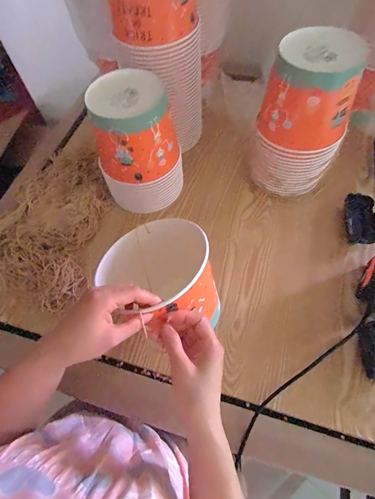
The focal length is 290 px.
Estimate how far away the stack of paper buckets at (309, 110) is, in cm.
52.6
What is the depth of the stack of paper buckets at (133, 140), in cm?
54.2
